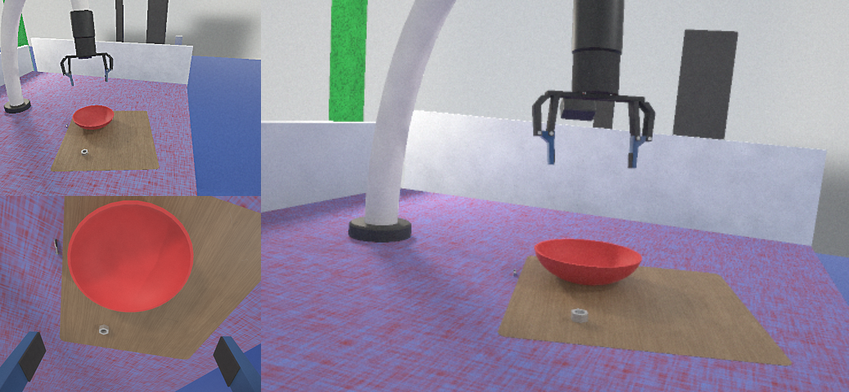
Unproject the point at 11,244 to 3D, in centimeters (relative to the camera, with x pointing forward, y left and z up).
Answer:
(20.9, 14.4, 6.0)

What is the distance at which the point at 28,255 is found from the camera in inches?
8.60

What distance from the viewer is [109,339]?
0.33m

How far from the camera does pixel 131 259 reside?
21.8 centimetres

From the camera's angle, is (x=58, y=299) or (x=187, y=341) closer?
(x=58, y=299)

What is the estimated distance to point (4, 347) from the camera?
0.34 metres

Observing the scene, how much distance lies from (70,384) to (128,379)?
0.15m

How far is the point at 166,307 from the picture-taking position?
0.28 metres

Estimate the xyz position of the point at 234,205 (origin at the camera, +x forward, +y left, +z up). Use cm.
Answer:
(18.3, -11.0, 9.4)

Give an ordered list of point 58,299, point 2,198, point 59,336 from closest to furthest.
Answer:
point 2,198 < point 58,299 < point 59,336

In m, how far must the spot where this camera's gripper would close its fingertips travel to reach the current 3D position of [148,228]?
0.14

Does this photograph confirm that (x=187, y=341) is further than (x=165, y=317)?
Yes

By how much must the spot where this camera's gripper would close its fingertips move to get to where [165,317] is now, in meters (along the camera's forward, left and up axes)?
(0.193, -0.059, -0.012)

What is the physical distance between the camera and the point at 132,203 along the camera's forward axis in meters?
0.15

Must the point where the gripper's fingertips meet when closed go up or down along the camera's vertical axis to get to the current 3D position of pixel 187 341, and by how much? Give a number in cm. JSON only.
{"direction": "down", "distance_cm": 6.4}

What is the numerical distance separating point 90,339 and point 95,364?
93 mm

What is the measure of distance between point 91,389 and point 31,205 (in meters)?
0.46

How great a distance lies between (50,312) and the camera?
0.28m

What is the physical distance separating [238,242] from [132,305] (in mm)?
152

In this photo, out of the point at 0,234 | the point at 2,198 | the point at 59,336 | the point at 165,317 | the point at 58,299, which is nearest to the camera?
the point at 2,198

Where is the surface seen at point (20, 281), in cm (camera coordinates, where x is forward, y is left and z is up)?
(24.4, 15.5, 1.8)

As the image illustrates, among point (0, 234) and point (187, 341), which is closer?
point (0, 234)

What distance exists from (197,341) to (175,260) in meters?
0.20

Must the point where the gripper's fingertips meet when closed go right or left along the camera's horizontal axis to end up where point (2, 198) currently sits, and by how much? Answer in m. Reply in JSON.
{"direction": "left", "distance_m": 0.131}

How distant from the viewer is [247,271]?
0.769 feet

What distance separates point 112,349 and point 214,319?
20.2 cm

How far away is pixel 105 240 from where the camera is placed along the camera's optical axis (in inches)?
7.96
